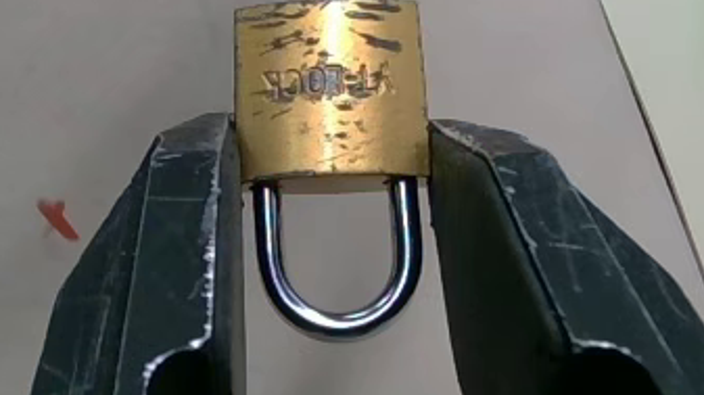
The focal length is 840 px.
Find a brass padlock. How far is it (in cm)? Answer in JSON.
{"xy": [331, 78], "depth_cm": 10.7}
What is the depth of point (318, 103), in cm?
10.6
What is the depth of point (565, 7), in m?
0.344
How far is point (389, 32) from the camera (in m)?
0.110
